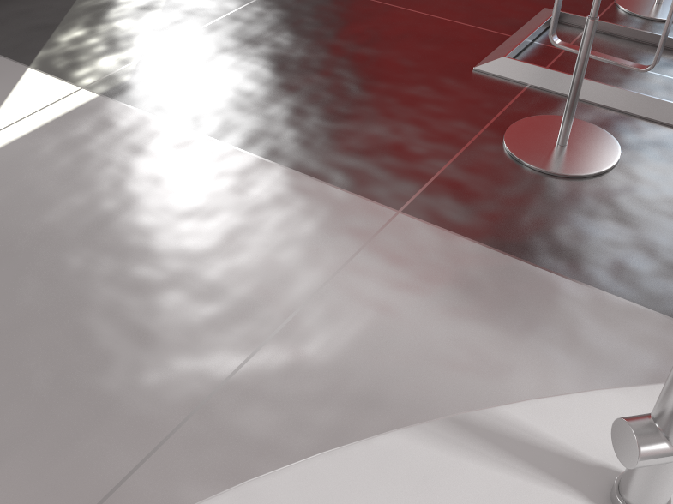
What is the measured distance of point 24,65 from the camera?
327cm

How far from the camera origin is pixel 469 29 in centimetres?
363

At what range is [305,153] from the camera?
2.76 metres

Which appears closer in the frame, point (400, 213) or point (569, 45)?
point (400, 213)

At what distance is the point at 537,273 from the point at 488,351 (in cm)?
37

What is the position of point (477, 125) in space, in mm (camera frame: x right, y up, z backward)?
(538, 484, -2941)

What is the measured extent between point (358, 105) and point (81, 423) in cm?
174

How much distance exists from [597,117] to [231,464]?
205 centimetres

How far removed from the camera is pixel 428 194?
102 inches

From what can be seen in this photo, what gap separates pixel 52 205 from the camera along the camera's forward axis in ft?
8.18

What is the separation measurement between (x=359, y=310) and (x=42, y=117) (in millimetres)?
1599

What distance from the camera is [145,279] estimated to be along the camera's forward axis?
7.28ft

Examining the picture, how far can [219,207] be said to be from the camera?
2501mm

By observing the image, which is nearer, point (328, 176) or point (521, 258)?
point (521, 258)

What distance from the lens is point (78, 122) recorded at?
2.91m

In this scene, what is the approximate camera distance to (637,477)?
0.65m

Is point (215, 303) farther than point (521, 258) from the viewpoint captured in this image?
No

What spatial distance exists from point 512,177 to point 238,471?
147cm

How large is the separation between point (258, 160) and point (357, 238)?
56 centimetres

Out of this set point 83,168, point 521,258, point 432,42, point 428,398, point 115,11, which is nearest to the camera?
point 428,398

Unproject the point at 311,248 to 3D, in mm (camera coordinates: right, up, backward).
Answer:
(-77, 12, -2349)

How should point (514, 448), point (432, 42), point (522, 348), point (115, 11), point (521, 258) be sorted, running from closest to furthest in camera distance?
1. point (514, 448)
2. point (522, 348)
3. point (521, 258)
4. point (432, 42)
5. point (115, 11)

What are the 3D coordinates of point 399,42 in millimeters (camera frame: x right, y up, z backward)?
(285, 958, -3508)
